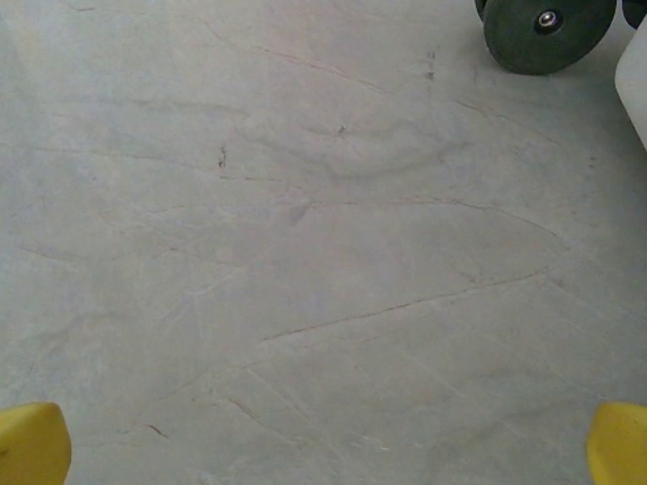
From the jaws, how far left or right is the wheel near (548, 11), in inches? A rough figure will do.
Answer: 4 in right.
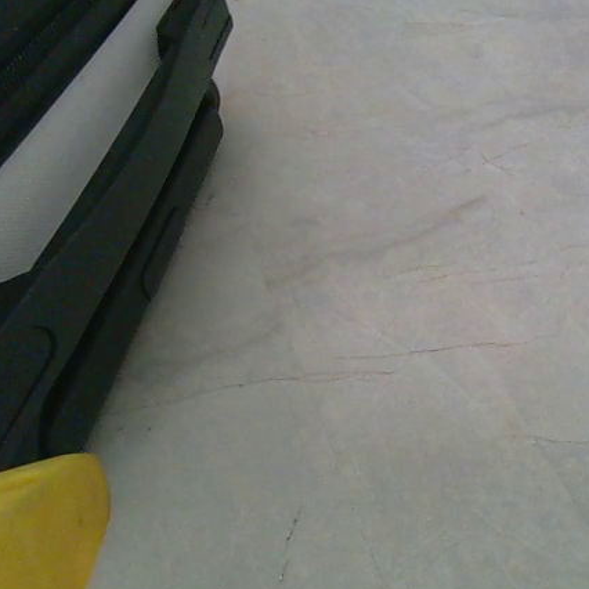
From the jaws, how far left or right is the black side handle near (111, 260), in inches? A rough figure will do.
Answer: 3 in left.
